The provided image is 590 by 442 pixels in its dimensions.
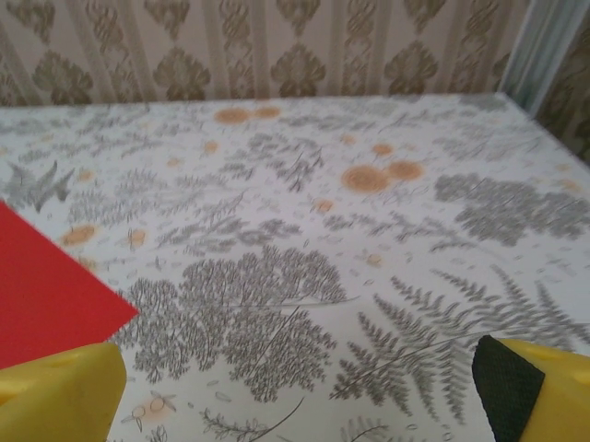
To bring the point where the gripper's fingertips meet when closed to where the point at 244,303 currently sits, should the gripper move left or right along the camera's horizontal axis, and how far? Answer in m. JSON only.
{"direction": "left", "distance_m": 0.035}

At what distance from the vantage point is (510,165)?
1.119ft

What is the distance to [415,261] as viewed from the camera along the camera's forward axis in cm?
25.4

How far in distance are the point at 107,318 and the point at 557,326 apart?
275mm

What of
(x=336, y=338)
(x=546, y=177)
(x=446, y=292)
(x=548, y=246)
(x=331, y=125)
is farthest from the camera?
(x=331, y=125)

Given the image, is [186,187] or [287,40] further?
[287,40]

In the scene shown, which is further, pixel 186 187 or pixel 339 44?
pixel 339 44

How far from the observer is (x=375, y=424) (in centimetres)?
17.6

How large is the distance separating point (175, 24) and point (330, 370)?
15.32 inches

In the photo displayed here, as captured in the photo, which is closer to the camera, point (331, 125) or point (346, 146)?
point (346, 146)

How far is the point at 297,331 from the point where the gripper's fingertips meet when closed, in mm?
124

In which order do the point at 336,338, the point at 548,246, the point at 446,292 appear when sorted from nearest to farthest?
1. the point at 336,338
2. the point at 446,292
3. the point at 548,246

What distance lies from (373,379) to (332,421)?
0.104 ft

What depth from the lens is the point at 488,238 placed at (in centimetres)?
27.0

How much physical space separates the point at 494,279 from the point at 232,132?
0.928ft

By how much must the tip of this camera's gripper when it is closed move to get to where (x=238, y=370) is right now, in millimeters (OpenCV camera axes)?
(-34, 46, 103)

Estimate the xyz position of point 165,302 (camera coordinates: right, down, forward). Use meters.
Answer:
(-0.084, 0.052, 0.228)

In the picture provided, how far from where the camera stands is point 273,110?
0.422m

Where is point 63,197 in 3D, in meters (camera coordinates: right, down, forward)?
(-0.201, -0.020, 0.305)

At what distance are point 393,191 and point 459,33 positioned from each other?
249 mm

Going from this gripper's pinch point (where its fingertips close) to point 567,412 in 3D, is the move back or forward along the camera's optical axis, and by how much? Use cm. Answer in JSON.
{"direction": "back", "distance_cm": 2.9}

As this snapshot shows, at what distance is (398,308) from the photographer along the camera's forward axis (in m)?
0.226

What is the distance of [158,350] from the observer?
204mm

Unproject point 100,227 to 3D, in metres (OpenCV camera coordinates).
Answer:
(-0.153, 0.006, 0.279)

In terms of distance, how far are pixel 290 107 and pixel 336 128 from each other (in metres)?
0.072

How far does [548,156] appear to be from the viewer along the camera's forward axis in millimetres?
351

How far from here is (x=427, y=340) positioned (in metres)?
0.210
